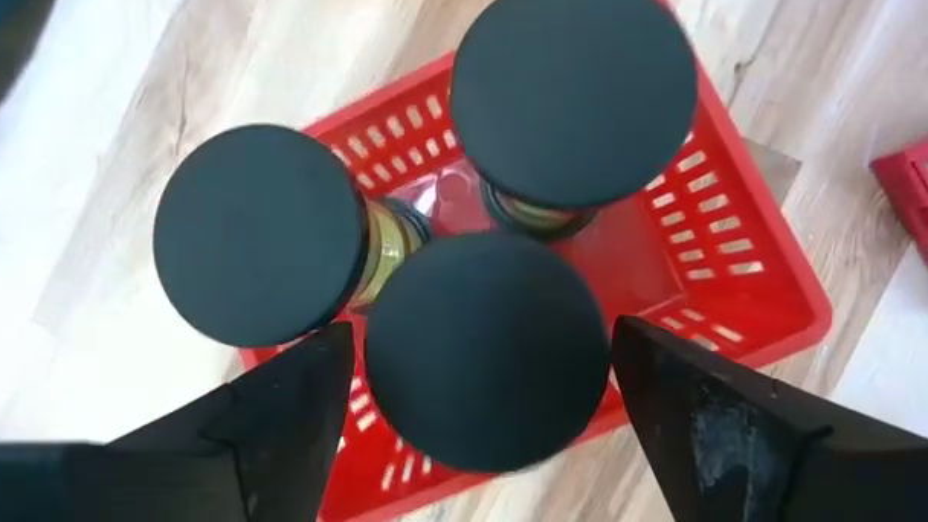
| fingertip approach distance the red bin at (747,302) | 0.036 m |
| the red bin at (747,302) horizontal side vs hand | right |
